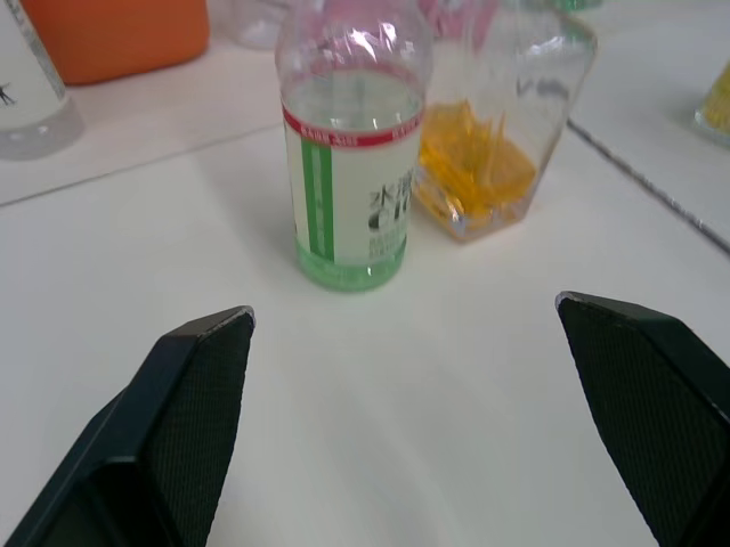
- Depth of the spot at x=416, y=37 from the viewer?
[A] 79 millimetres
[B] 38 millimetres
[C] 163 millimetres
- [C] 163 millimetres
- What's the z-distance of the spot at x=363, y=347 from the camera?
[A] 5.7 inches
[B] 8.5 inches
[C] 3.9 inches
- [B] 8.5 inches
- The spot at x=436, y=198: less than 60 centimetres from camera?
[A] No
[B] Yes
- [B] Yes
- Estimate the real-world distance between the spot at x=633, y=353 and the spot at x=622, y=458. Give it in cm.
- 1.9 centimetres
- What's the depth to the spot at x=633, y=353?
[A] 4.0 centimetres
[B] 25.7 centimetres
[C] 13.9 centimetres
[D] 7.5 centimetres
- [D] 7.5 centimetres
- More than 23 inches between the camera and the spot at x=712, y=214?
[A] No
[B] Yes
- [A] No
